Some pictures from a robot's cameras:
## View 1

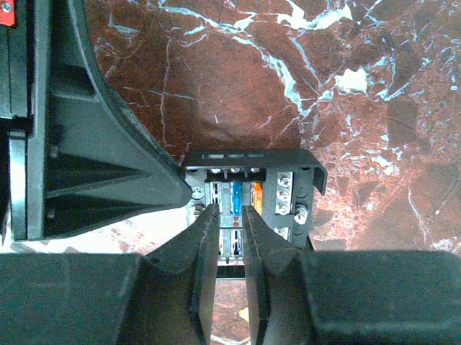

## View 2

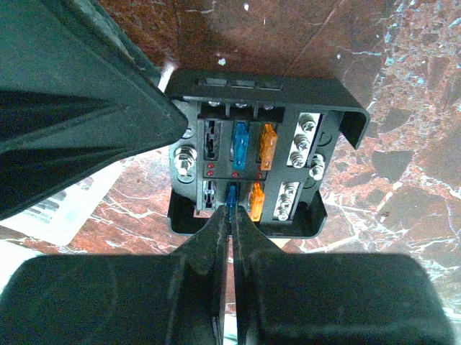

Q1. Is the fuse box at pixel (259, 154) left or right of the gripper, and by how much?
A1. right by 18 mm

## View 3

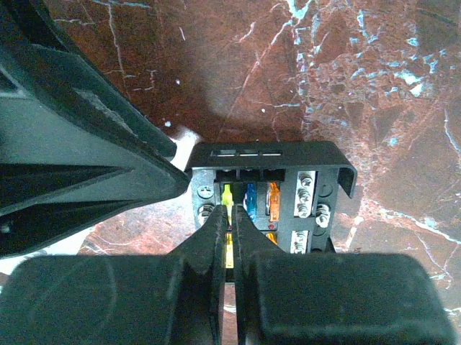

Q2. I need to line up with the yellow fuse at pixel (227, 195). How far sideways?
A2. right by 3 mm

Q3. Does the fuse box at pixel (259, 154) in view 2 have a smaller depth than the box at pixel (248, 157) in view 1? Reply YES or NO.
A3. YES

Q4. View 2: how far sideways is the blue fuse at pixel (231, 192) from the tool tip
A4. right by 5 mm

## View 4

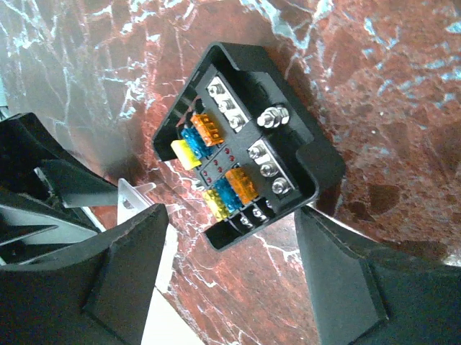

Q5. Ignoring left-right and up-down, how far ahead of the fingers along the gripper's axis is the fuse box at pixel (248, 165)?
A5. approx. 11 mm

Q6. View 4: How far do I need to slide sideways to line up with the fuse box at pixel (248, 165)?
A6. right by 14 mm

